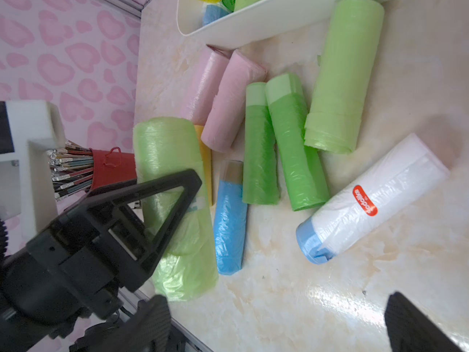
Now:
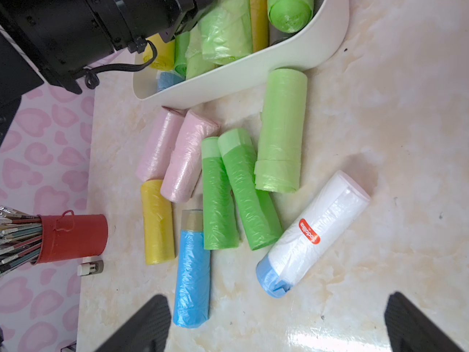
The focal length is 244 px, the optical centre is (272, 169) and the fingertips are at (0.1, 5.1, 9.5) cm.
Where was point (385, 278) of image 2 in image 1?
[450, 266]
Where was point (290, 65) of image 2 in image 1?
out of view
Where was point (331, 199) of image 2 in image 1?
[400, 166]
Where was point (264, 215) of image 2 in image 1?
[311, 175]
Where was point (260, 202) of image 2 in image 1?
[308, 161]
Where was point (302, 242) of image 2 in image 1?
[355, 211]
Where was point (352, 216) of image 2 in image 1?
[424, 190]
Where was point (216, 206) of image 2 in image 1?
[258, 159]
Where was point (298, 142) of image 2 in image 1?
[362, 94]
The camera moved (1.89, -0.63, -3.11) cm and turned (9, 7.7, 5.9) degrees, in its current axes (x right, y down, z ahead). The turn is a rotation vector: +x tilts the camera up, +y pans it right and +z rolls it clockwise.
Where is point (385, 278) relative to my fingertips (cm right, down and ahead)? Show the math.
Same point in image 1: (450, 266)
Lens distortion: small
With the camera's turn undone = (450, 266) rotated by (-9, -7.7, -5.9) degrees = (424, 285)
Parallax in x = 424 - 385 = 39 px
Pixels from centre = 424 - 272 = 152 px
Depth = (focal length * move right - pixels from centre * move ahead) / parallax = (244 * 1.89 - 152 * (-3.11)) / 39 = (461.16 - (-472.72)) / 39 = 933.88 / 39 = 23.9 cm
Right of the camera ≈ 11.1 cm
Down from the camera ≈ 10.0 cm
Offset = (right, down, depth) - fingertips = (11.1, 10.0, 23.9) - (0.1, 5.1, 9.5) = (11.0, 4.9, 14.4) cm
Would the fingertips close on that exact spot? no
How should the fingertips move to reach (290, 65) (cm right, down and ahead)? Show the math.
Same point in image 1: out of view, so can't triangulate
Estimated depth ≈ 29.2 cm
Right of the camera ≈ 2.1 cm
Down from the camera ≈ -11.6 cm
Offset = (right, down, depth) - fingertips = (2.1, -11.6, 29.2) - (0.1, 5.1, 9.5) = (2.0, -16.7, 19.7) cm
Would the fingertips close on that exact spot? no
